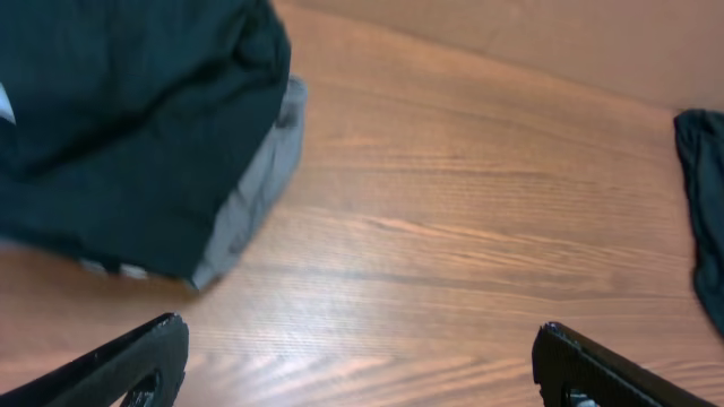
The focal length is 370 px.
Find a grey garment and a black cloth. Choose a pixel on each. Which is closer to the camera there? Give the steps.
Grey garment: pixel (255, 196), depth ≈ 32.4 cm
Black cloth: pixel (697, 123), depth ≈ 80.6 cm
Comparison: 32.4 < 80.6
Answer: grey garment
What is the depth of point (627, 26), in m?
0.67
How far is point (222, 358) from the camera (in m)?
0.34
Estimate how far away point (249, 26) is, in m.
0.29
